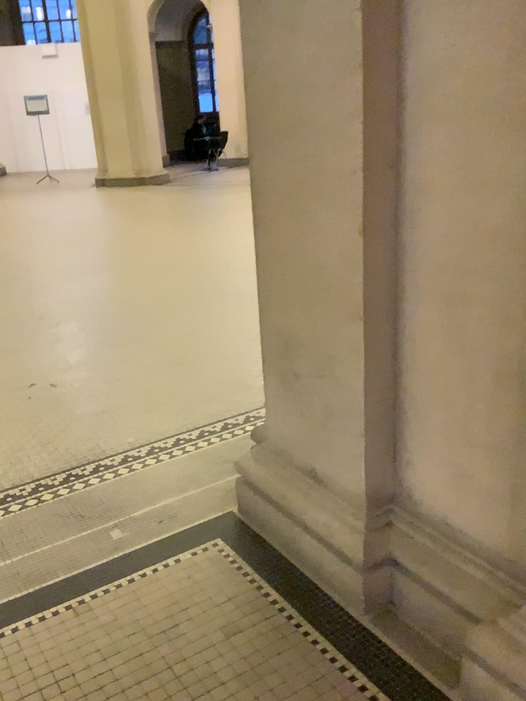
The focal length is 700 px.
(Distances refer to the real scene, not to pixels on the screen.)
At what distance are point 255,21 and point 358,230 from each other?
66 cm

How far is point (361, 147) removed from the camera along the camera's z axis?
67.7 inches

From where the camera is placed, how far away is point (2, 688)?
1.80 m

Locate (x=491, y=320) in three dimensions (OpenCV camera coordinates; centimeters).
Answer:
(52, -7, 158)

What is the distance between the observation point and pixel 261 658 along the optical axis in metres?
1.85

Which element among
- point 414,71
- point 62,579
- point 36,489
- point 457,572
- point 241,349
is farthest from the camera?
point 241,349

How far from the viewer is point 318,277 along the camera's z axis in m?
1.95

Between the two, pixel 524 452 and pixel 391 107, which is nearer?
pixel 524 452

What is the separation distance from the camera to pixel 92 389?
3.80 meters

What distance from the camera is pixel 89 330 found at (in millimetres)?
4795

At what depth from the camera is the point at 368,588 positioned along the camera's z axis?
1.99 m

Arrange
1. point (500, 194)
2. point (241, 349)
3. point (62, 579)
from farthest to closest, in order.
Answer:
point (241, 349), point (62, 579), point (500, 194)

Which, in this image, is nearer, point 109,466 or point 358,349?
point 358,349

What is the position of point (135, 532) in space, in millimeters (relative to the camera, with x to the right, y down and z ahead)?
(-449, 643, 2469)

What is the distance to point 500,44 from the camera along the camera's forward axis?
1.41 meters

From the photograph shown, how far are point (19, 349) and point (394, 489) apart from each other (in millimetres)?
3141

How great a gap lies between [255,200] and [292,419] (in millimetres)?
698

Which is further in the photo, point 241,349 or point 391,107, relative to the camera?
point 241,349

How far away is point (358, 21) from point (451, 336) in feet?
2.48

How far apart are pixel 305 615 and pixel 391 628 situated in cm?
25

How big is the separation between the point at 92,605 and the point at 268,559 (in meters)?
0.57

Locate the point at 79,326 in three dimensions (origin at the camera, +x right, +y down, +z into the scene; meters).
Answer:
(-1.27, -0.16, 4.87)

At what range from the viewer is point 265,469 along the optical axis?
2.38 m
